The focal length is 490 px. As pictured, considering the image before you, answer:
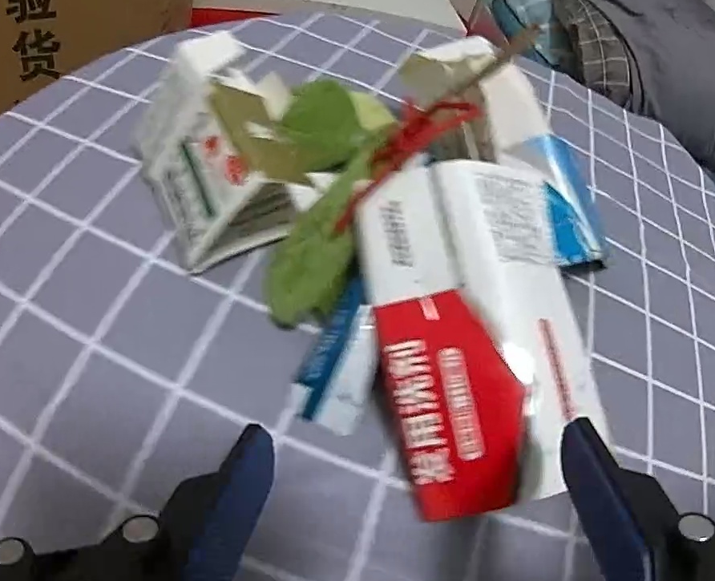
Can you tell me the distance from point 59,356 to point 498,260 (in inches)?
5.53

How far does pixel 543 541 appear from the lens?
0.436 ft

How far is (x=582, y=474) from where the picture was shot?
0.301 feet

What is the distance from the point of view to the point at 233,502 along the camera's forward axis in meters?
0.09

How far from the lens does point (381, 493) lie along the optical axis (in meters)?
0.13

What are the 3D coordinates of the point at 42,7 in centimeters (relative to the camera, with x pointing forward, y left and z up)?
(58.3, 53.0, 45.7)

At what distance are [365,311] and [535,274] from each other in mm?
54

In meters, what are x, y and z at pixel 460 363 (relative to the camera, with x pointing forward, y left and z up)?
(0.133, -0.028, -0.020)

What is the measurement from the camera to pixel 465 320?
0.14m

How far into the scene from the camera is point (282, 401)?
0.14m

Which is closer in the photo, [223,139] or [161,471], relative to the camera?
[161,471]

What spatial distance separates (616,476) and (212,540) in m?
0.08

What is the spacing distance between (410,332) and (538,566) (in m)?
0.08

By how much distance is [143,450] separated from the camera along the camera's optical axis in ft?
0.41

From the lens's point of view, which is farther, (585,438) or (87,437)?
(87,437)

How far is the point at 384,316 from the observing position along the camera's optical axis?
5.52 inches

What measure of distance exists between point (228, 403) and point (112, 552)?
0.242 ft

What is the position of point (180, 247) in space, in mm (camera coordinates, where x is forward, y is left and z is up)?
(168, 64, 16)

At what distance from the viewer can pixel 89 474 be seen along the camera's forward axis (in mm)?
117

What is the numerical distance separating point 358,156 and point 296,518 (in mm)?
123

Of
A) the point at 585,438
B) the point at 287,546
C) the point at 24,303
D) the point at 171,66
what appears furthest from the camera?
the point at 171,66

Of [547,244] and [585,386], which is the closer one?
[585,386]

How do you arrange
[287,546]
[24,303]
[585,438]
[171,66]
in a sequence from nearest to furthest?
[585,438]
[287,546]
[24,303]
[171,66]
